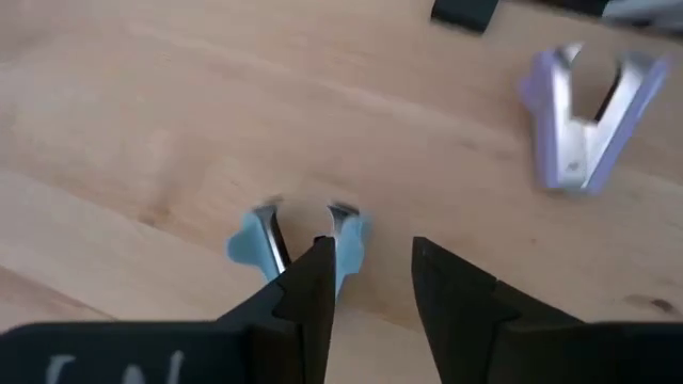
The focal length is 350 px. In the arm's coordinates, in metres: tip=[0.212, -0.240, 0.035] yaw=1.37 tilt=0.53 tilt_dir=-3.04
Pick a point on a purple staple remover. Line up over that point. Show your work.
Purple staple remover: pixel (574, 155)
Spot straight below the gripper: (385, 254)
Error right in the picture ≈ 0.075 m
Error up in the picture ≈ 0.038 m
Picture right, in the arm's axes = (cos(yaw), sin(yaw)) = (cos(1.37), sin(1.37)) = (0.199, 0.980)
Picture up, in the arm's axes = (-sin(yaw), cos(yaw)) = (-0.980, 0.199)
Move = error right · picture right + error up · picture up = 0.075 · (0.199, 0.980) + 0.038 · (-0.980, 0.199) = (-0.022, 0.081) m
Goal = tip + move = (0.212, -0.240) + (-0.022, 0.081) = (0.190, -0.159) m
Distance to move = √((-0.022)² + 0.081²) = 0.084 m
Lined up already (within 0.02 m)? 0.084 ≥ 0.02, so no
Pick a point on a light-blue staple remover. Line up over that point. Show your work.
Light-blue staple remover: pixel (255, 244)
Spot straight below the gripper: (385, 254)
Error right in the picture ≈ -0.047 m
Error up in the picture ≈ 0.005 m
Picture right, in the arm's axes = (cos(yaw), sin(yaw)) = (cos(1.37), sin(1.37)) = (0.199, 0.980)
Picture up, in the arm's axes = (-sin(yaw), cos(yaw)) = (-0.980, 0.199)
Move = error right · picture right + error up · picture up = -0.047 · (0.199, 0.980) + 0.005 · (-0.980, 0.199) = (-0.014, -0.045) m
Goal = tip + move = (0.212, -0.240) + (-0.014, -0.045) = (0.198, -0.285) m
Distance to move = √((-0.014)² + (-0.045)²) = 0.047 m
Lined up already (within 0.02 m)? 0.047 ≥ 0.02, so no
